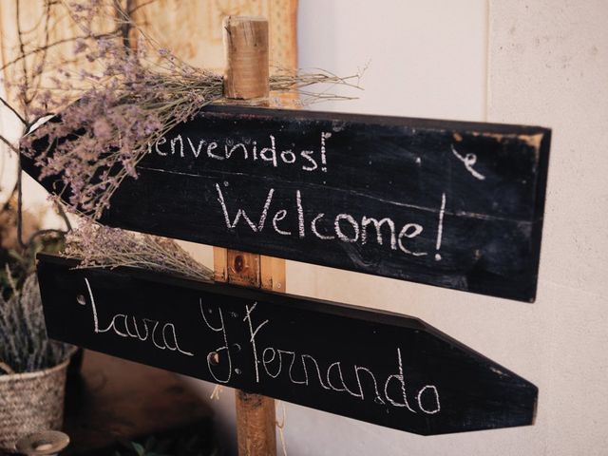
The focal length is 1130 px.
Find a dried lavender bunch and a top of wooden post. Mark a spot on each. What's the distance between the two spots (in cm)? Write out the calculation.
Dried lavender bunch: pixel (130, 252), depth ≈ 152.4 cm
Top of wooden post: pixel (246, 57), depth ≈ 141.1 cm
Difference in the image plane ≈ 29.5 cm
Depth difference = 152.4 - 141.1 = 11.3 cm
Distance = √(difference in the image plane² + depth difference²) = √(29.5² + 11.3²) = 31.6 cm
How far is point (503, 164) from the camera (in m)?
1.170
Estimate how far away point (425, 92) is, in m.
1.647
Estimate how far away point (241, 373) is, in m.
1.432
